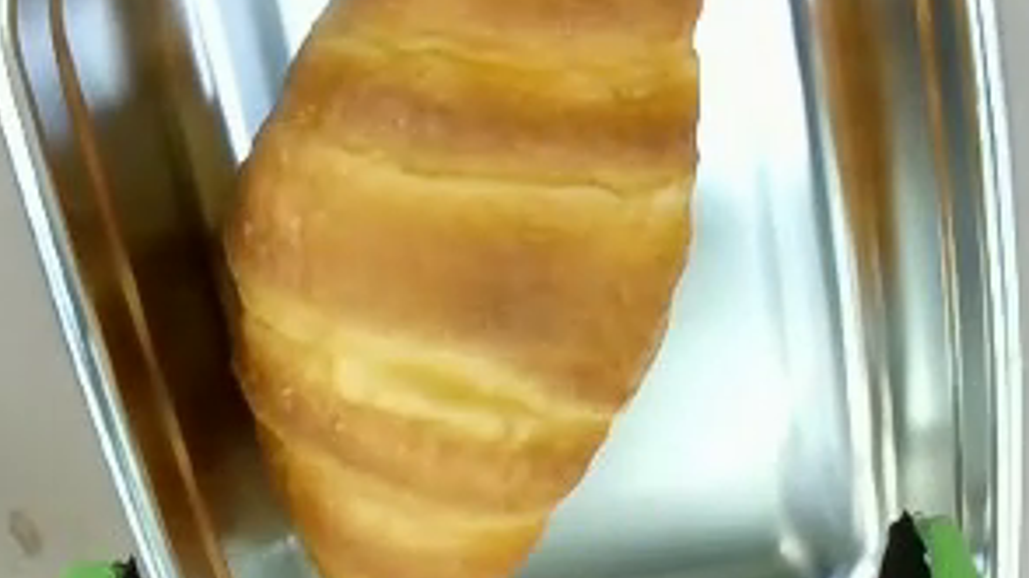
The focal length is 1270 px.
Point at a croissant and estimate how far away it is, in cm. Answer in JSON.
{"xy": [474, 201], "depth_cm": 17.3}
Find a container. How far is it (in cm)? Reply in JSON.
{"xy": [950, 78], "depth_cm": 16.2}
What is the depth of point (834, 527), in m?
0.233
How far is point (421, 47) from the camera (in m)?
0.174
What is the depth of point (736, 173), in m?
0.211
